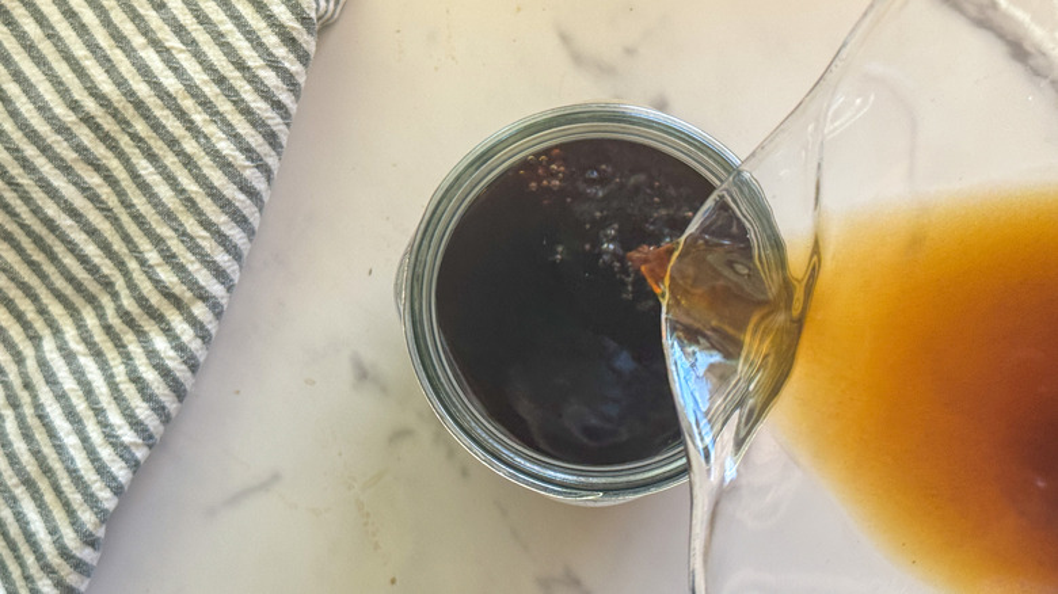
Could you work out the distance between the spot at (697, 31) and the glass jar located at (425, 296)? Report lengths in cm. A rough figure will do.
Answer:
10 centimeters
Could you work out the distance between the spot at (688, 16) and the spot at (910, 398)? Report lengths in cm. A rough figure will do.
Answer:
13 centimeters
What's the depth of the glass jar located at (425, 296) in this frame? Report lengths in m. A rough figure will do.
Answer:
0.35 meters
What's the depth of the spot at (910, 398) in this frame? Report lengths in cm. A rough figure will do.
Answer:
30 centimeters
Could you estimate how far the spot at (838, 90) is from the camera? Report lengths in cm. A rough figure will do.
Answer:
30 centimeters
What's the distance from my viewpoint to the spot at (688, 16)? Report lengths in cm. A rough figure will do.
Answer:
38 centimeters
